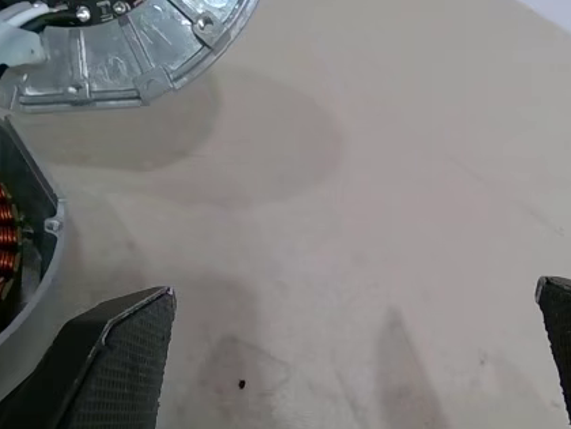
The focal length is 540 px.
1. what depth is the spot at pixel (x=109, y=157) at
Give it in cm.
16.5 cm or so.
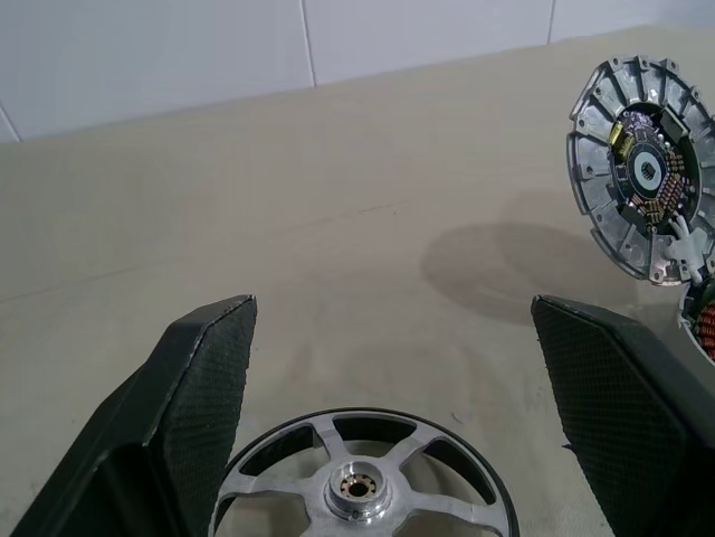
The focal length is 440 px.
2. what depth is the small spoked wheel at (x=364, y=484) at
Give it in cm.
11.5 cm or so.
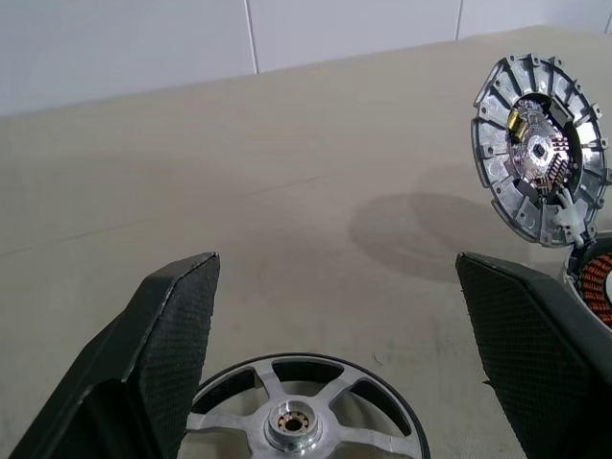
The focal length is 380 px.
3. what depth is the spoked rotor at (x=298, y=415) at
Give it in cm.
11.8 cm or so.
